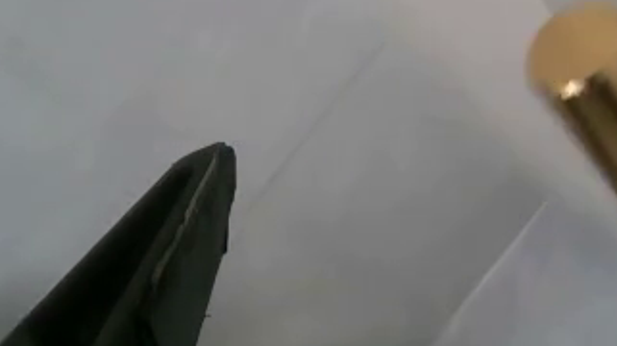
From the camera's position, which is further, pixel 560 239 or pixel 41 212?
pixel 560 239

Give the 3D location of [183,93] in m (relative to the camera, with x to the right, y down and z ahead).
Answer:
(-0.100, -0.066, 0.553)

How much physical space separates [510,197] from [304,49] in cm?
38.9

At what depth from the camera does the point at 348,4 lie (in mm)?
574

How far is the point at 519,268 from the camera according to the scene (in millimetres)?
838

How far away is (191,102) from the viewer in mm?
559

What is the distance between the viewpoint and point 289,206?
2.249ft

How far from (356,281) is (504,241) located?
0.232 meters

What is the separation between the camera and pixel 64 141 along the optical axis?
535 millimetres

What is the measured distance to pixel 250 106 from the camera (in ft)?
1.916

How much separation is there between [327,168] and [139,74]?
22.4 cm

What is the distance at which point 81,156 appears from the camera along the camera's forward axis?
544 mm

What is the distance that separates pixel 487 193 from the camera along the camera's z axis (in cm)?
79.6

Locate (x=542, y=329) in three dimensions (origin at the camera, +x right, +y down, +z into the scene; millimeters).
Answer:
(302, 204, 773)

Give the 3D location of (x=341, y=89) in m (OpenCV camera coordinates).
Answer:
(0.034, -0.082, 0.626)

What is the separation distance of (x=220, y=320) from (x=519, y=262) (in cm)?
41.2

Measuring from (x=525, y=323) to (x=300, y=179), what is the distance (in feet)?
1.220

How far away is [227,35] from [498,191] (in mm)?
432

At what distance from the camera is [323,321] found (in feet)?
2.503

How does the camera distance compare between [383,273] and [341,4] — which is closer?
[341,4]

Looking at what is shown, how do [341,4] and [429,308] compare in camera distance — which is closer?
[341,4]
